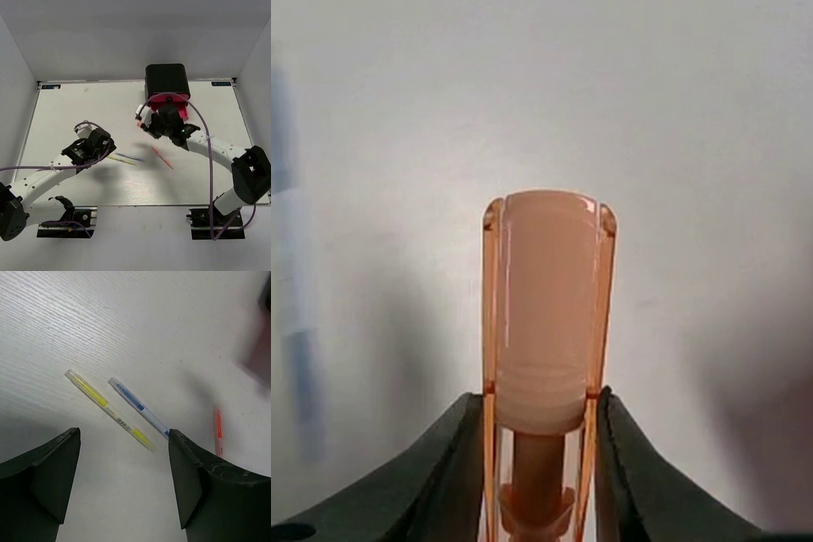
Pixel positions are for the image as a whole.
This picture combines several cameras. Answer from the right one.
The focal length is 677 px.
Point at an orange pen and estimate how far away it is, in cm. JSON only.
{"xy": [545, 291], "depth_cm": 13.1}
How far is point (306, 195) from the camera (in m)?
0.241
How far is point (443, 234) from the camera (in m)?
0.255
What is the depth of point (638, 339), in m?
0.276
